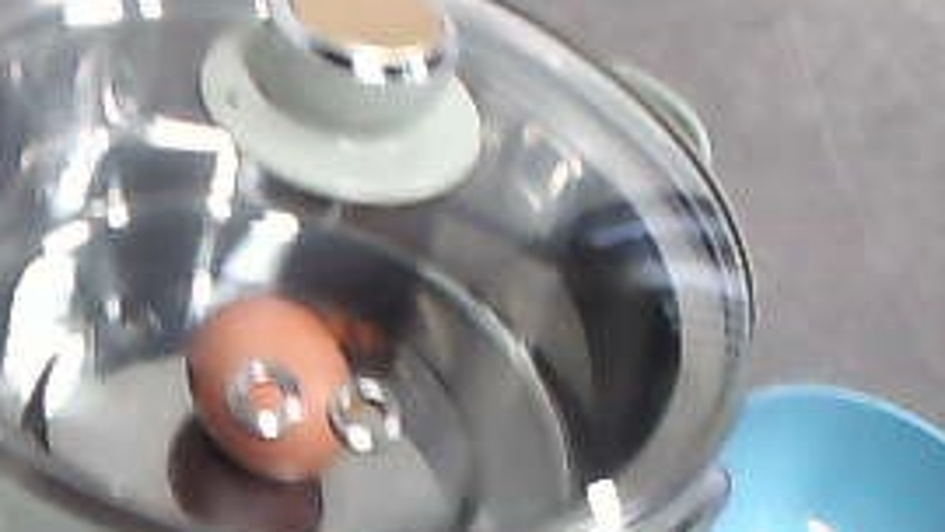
Query: is the egg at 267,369 down or up from the small blue ribbed bowl at 859,509 in the frame
Result: Up.
Query: Across the image, toward the lid, which way does the small blue ribbed bowl at 859,509 need to go? Left or right?
Result: Left.
Query: Does the egg have a width below 9 centimeters? (Y/N)
Result: Y.
Query: To get to the egg, must the small blue ribbed bowl at 859,509 move right or left in the picture?
Result: Left.
Query: The egg is the goal: which vertical direction on screen gets the lid there?
Result: Down.
